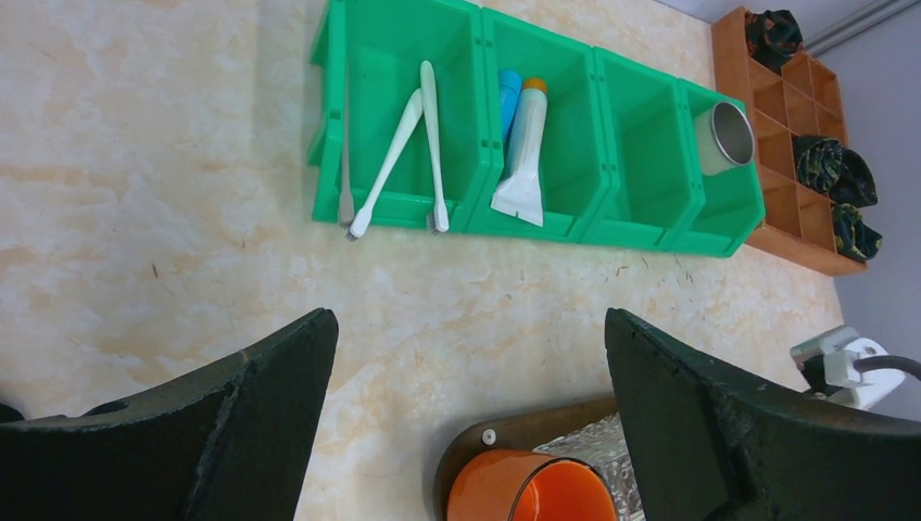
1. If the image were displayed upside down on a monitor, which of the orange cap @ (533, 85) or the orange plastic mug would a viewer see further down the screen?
The orange cap
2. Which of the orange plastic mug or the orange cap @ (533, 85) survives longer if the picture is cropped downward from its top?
The orange plastic mug
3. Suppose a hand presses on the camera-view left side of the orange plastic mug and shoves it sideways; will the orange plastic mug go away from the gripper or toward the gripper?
Away from the gripper
